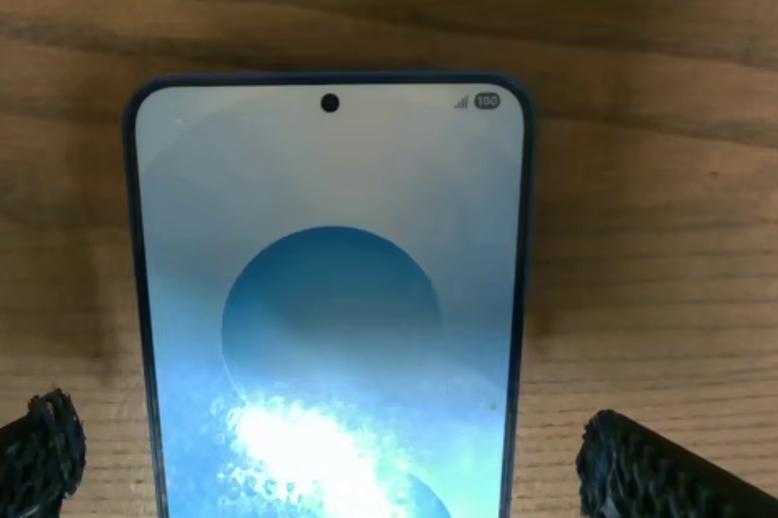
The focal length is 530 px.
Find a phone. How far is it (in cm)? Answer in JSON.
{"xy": [329, 188], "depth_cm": 9.9}
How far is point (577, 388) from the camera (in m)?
0.116
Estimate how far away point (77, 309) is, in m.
0.109
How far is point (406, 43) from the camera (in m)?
0.101
